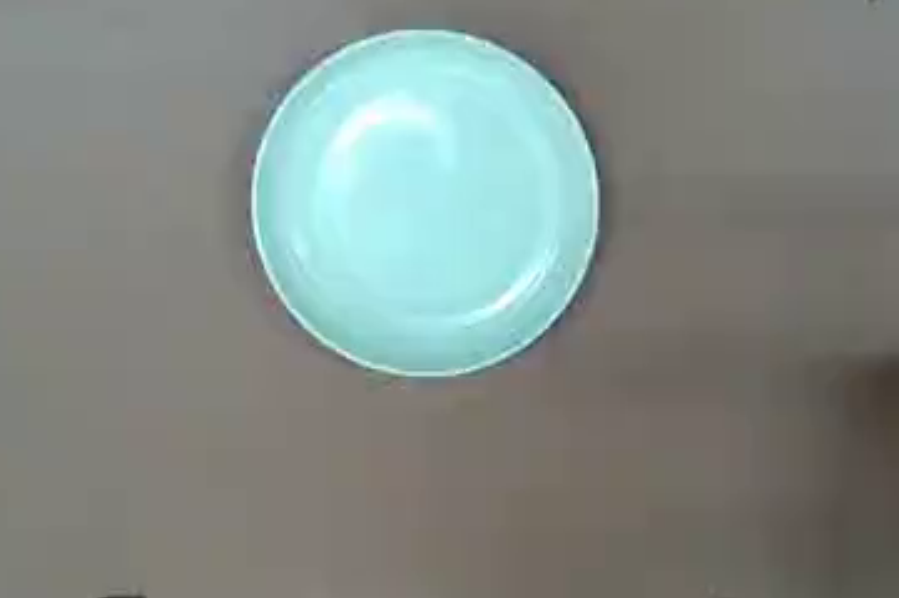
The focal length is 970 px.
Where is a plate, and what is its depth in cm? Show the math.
Pixel: (427, 195)
Opposite edges: (252, 203), (596, 203)
Apparent size = 596 − 252 = 344 px
Actual size ≈ 19.8 cm
Distance from the camera = focal length × actual size / apparent size = 970 × 19.8 / 344 = 55.8 cm
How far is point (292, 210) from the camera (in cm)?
56.4
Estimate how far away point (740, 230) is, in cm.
58.4
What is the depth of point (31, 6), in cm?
55.3
